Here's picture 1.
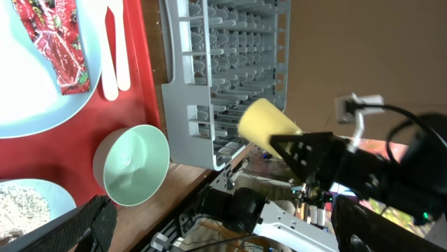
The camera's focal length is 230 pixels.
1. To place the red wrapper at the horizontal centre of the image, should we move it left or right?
Right
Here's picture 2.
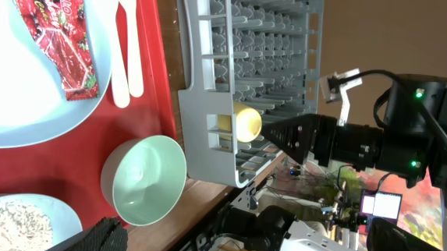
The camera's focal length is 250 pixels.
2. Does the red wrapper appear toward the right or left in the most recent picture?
Left
